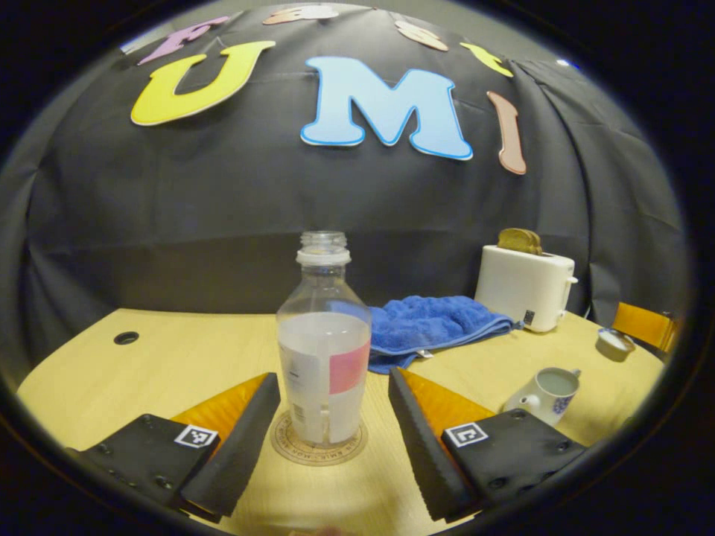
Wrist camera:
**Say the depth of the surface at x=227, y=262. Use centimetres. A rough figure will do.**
About 39 centimetres

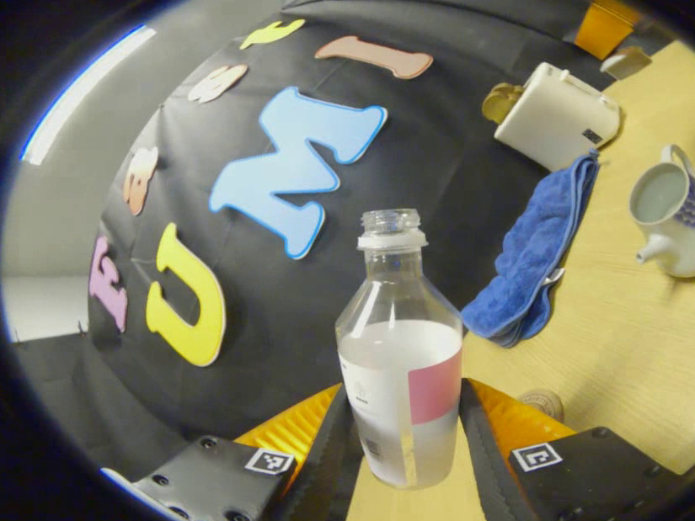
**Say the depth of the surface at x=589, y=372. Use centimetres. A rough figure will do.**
About 14 centimetres

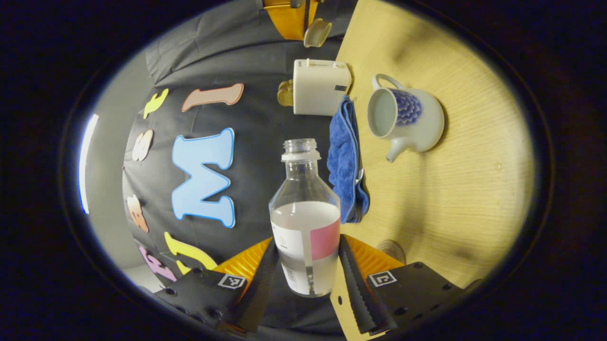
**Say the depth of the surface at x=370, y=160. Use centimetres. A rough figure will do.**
About 29 centimetres

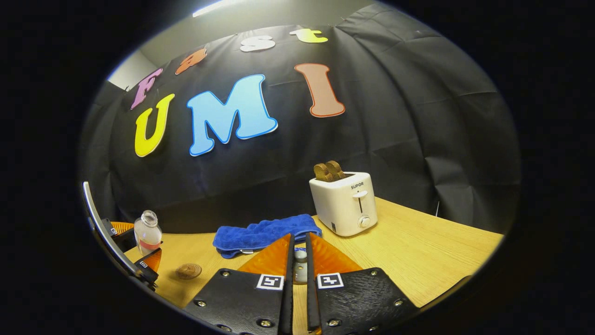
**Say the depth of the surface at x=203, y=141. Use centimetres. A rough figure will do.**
About 45 centimetres

